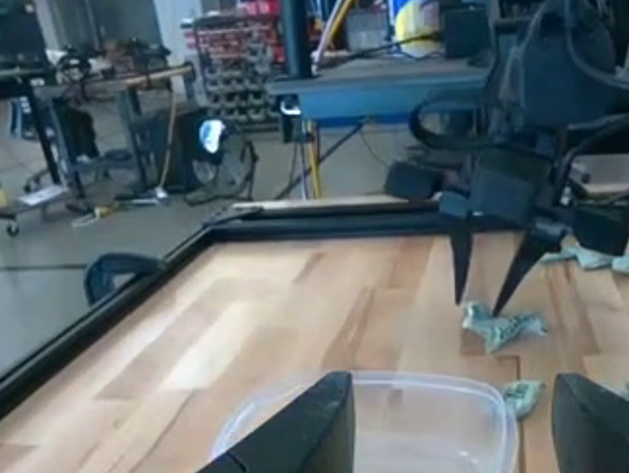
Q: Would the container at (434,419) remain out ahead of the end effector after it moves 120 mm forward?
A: yep
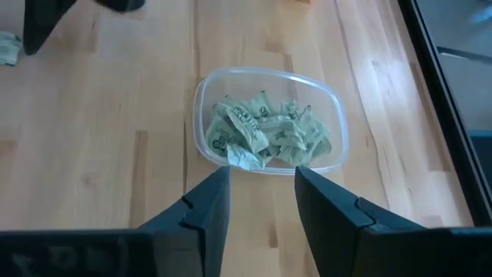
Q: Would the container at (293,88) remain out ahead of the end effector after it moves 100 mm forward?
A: yep
